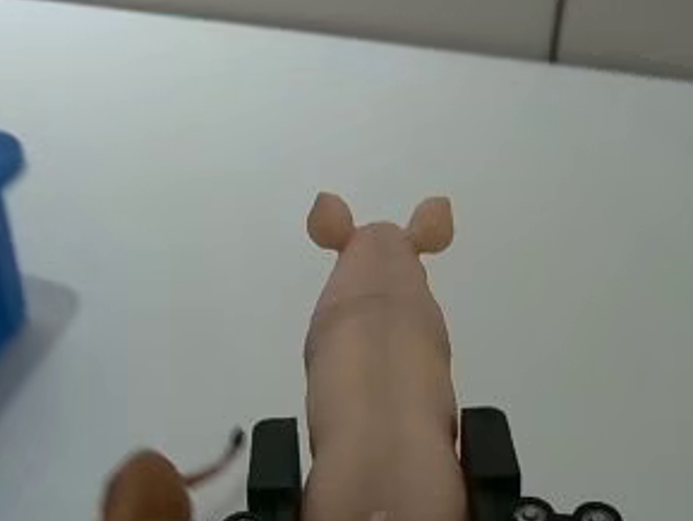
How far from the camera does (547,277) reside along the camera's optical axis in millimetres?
368

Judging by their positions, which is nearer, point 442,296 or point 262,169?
point 442,296

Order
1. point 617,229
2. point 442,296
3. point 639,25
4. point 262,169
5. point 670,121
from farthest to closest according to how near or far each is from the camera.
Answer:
point 639,25 > point 670,121 > point 262,169 > point 617,229 > point 442,296

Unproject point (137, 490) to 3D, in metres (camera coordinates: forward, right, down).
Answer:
(0.226, -0.049, 0.054)

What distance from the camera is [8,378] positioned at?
1.056 feet

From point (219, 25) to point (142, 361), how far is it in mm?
257

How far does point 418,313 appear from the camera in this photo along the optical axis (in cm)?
18.4

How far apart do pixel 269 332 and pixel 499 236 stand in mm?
107

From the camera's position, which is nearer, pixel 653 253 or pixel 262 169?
pixel 653 253

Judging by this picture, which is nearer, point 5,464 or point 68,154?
point 5,464

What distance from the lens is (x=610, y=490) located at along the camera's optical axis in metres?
0.291

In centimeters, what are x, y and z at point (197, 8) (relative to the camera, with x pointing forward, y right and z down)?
(54.4, -8.7, -14.7)

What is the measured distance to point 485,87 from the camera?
0.479m

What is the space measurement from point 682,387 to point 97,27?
36.8 cm

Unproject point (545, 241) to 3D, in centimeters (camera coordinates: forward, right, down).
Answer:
(38.5, 8.1, -0.8)

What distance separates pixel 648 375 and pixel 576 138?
15.3 cm

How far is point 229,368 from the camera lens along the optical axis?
328 mm

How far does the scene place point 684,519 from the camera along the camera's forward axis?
283 millimetres

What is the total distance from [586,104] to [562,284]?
0.459ft

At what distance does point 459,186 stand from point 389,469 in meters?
0.268

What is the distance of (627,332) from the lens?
344 millimetres

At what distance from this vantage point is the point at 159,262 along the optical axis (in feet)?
1.220

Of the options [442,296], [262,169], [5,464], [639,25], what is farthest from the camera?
[639,25]
